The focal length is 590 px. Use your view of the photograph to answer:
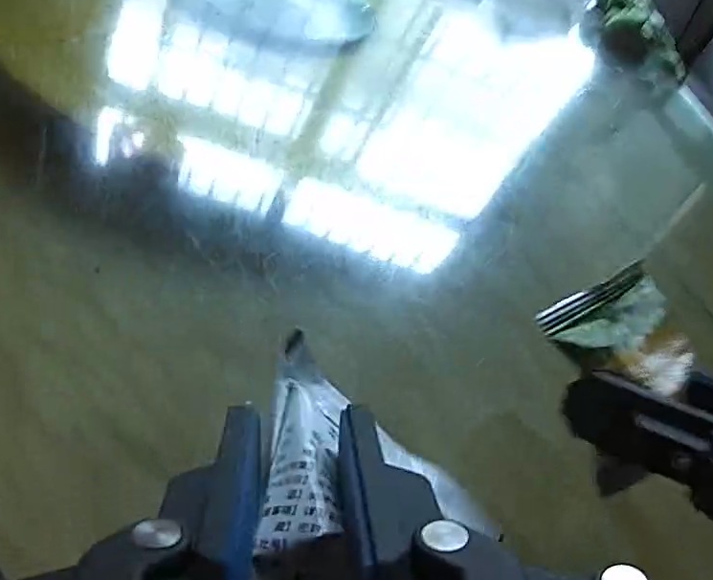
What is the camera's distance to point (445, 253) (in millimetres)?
249

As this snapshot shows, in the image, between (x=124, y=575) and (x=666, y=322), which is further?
(x=666, y=322)

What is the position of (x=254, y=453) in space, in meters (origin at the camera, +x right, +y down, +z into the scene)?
(-0.018, 0.029, 0.102)

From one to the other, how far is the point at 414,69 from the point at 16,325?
24.2 cm

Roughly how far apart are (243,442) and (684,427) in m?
0.11

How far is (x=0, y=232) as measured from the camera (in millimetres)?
172

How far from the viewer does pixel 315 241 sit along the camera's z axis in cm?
22.4

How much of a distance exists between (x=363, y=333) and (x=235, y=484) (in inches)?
4.76

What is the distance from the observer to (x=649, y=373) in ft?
0.49

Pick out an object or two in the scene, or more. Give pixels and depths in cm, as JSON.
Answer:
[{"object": "silver snack packet", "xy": [301, 470], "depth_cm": 10.8}]

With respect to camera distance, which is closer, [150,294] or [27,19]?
[150,294]

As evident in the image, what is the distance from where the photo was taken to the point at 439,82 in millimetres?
313

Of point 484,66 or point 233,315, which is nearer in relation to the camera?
point 233,315

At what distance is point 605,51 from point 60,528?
58.4 centimetres

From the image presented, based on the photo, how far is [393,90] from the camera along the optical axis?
0.28m

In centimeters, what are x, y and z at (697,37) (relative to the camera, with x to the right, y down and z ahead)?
(73.2, -51.7, 100.8)

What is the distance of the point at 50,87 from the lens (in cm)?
19.1

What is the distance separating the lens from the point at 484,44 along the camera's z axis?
1.223 ft
